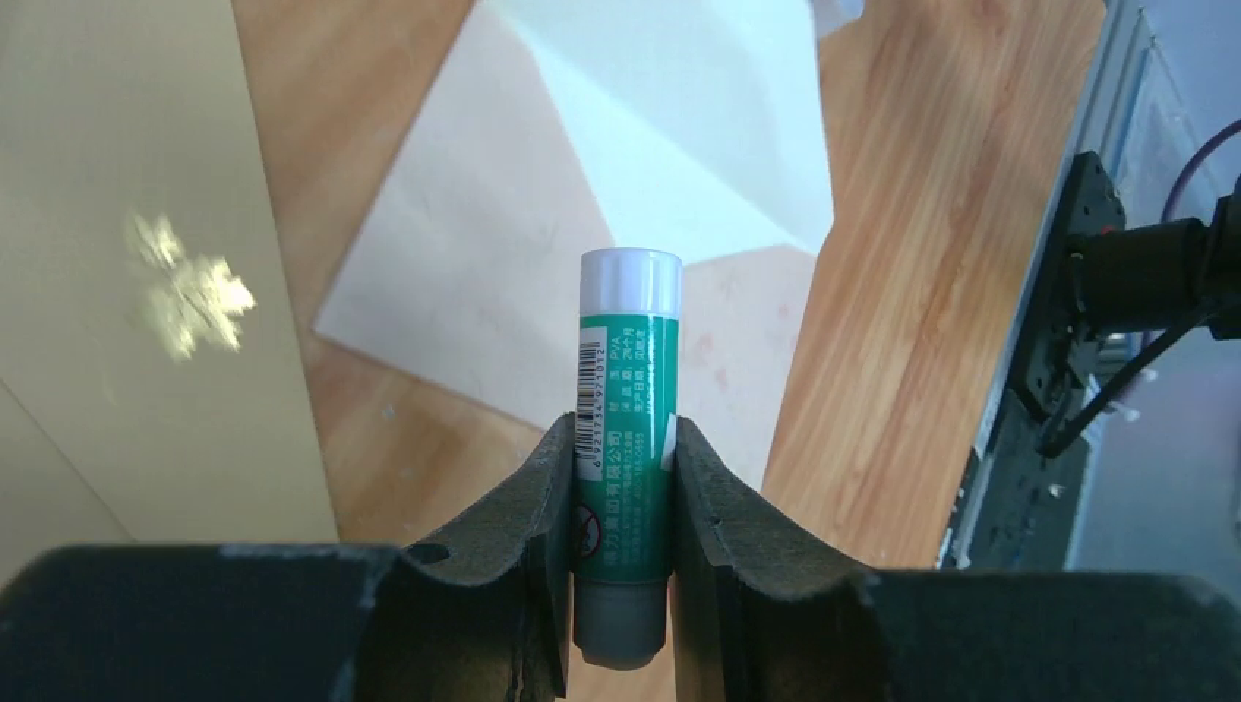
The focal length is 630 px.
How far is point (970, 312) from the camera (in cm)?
33.7
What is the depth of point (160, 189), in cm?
14.1
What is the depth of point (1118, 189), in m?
0.46
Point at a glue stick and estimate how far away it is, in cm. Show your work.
Position in the image: (631, 277)
Edges: (575, 457), (672, 460)
Size in the image = sqrt((672 - 575)**2 + (460 - 457)**2) = 97 px
Physical size ~ 1.7 cm
Distance from the camera = focal length * physical size / size in the image = 630 * 1.7 / 97 = 11.0 cm
